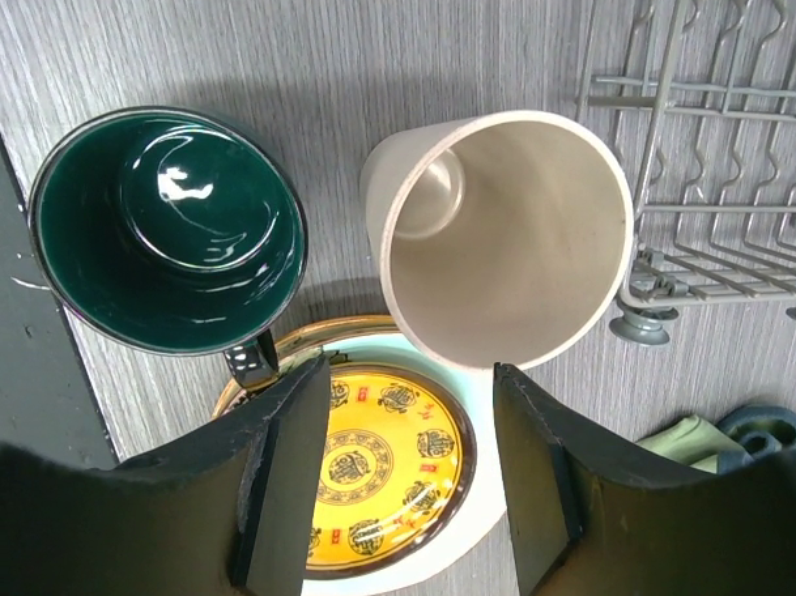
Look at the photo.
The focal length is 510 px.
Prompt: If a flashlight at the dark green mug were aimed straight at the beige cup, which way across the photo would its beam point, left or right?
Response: right

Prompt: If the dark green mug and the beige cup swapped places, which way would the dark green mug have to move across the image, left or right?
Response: right

